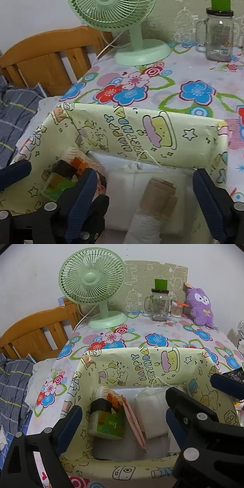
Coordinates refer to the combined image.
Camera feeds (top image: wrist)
[request] Which is further off, the beige-and-white roll at [149, 213] or the spot at pixel [93, 16]?
[reply] spot at pixel [93, 16]
[request] Which object, the spot at pixel [78, 5] or the spot at pixel [194, 225], has more distance to the camera?
[reply] spot at pixel [78, 5]
[request] Which lies at a shorter distance from the camera: the spot at pixel [151, 101] or the spot at pixel [80, 207]?
[reply] spot at pixel [80, 207]
[request] Find the distance between the spot at pixel [72, 16] and the camera. (in centimetres) Leave out the unit.
[reply] 60.8
[request] Find the distance between the spot at pixel [216, 28] and the camera. (in centimetres) Leave out the unit.
[reply] 34.1
[request] What is the Euclidean distance between the beige-and-white roll at [149, 213] and the spot at pixel [93, 16] in centimetres? Leave out the unit.
[reply] 41.0
[request] How much is the distance from the spot at pixel [151, 101] to the spot at pixel [72, 16] in centimetres? Leave out the unit.
[reply] 54.6
